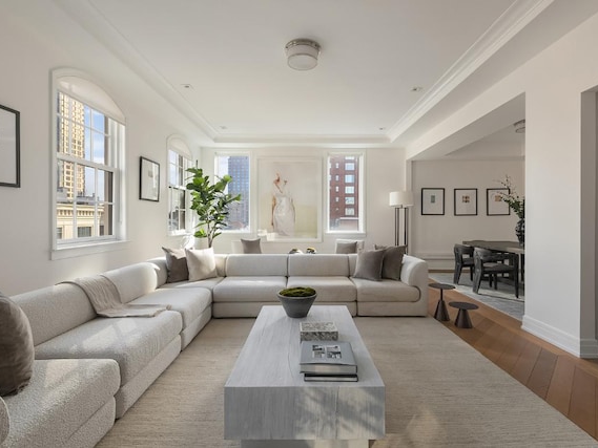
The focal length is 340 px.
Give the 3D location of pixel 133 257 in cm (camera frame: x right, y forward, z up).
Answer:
(-217, 451, -44)

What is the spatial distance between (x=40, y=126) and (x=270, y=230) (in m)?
4.78

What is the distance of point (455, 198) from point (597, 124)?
15.9ft

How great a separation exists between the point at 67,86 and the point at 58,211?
1.24m

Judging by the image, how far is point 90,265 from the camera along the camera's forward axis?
3661 millimetres

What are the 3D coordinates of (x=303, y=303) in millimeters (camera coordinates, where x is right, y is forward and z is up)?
(32, 2512, -591)

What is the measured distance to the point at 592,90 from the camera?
264 cm

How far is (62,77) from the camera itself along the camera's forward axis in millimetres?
3229

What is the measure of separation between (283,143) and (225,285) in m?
3.98

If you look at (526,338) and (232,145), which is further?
(232,145)

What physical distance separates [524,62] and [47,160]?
4596mm

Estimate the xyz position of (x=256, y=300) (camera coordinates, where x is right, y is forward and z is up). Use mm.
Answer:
(-469, 3811, -859)

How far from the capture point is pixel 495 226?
24.7ft

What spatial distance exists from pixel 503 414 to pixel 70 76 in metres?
4.43

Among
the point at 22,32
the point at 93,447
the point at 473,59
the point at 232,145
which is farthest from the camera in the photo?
the point at 232,145

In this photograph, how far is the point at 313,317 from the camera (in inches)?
102

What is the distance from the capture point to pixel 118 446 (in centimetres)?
170

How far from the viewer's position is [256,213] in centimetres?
739

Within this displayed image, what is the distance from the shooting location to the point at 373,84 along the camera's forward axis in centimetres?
419

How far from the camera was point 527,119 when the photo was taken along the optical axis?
11.0 feet

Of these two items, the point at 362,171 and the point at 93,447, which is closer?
the point at 93,447

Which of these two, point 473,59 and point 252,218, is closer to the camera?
point 473,59

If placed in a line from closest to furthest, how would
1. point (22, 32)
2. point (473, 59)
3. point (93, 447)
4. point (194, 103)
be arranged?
point (93, 447), point (22, 32), point (473, 59), point (194, 103)
